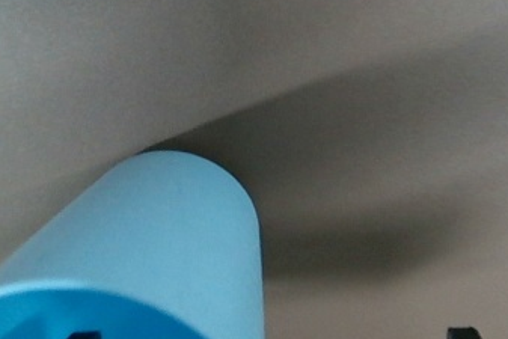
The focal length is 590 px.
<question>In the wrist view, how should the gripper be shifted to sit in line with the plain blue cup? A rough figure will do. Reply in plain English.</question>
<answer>The move is 3 centimeters left and 3 centimeters up.</answer>
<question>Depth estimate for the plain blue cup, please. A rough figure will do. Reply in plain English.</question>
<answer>Maybe 13 centimeters.</answer>
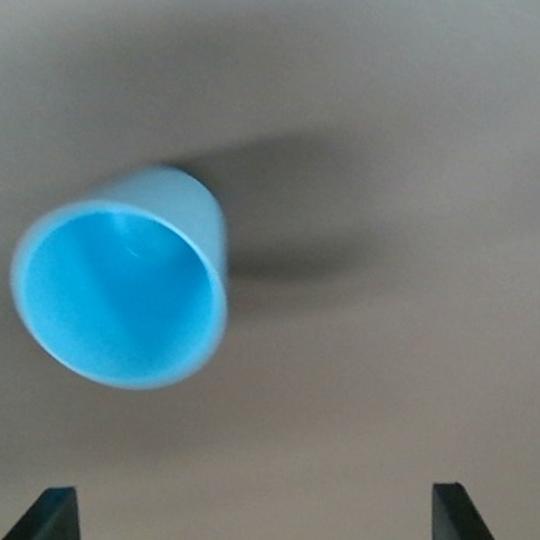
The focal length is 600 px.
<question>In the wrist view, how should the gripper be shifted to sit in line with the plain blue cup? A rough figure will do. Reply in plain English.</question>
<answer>The move is 7 centimeters left and 4 centimeters up.</answer>
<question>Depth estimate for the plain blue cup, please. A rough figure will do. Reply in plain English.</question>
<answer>Maybe 29 centimeters.</answer>
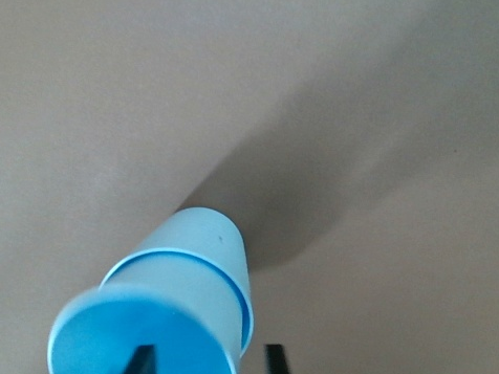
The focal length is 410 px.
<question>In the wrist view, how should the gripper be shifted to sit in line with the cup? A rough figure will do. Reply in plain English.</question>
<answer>The move is 1 centimeter left and 4 centimeters up.</answer>
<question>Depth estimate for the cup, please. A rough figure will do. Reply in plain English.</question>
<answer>Maybe 14 centimeters.</answer>
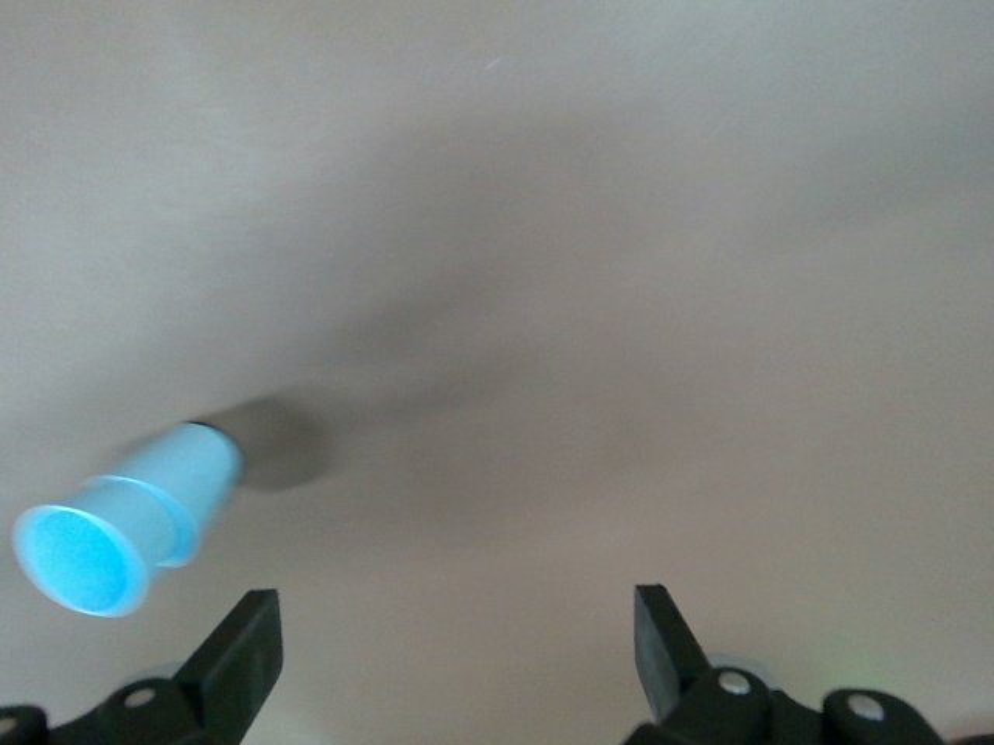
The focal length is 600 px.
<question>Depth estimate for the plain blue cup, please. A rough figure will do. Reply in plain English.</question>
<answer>Maybe 36 centimeters.</answer>
